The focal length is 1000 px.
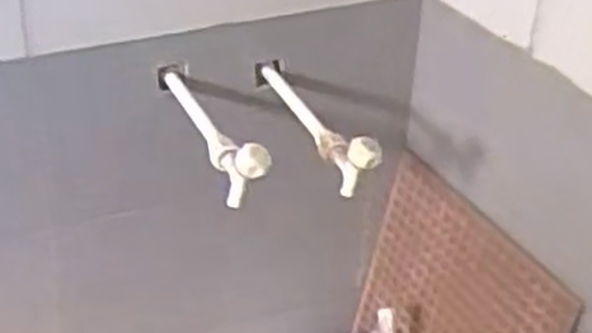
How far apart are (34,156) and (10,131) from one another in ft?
0.23

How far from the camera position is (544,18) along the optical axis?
1452 mm

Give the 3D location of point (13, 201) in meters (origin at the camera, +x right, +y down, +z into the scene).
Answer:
(-0.446, 0.055, 1.559)

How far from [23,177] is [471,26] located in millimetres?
742

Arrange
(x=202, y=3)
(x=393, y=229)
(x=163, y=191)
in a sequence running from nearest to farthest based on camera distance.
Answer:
(x=202, y=3) → (x=163, y=191) → (x=393, y=229)

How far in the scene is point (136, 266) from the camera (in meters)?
1.68

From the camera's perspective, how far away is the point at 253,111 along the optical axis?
154.1 centimetres

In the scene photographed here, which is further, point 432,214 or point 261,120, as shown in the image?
point 432,214

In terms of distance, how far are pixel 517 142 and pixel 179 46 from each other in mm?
551

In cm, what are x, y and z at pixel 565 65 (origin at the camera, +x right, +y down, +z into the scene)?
(38.0, -14.3, 144.5)

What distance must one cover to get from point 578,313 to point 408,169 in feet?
1.45

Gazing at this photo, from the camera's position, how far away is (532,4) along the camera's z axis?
4.898 ft

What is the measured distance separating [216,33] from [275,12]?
0.10 m

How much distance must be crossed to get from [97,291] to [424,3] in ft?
2.37

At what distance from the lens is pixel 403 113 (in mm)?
1798

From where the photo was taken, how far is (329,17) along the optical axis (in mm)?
1601

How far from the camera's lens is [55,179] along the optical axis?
156.8cm

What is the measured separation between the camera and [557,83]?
4.848ft

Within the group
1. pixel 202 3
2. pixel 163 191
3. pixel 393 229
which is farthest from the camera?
pixel 393 229

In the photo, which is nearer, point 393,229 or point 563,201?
point 563,201

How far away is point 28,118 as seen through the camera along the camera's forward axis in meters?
1.47

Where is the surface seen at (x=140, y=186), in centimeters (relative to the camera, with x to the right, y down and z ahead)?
(-25.2, 3.2, 161.4)
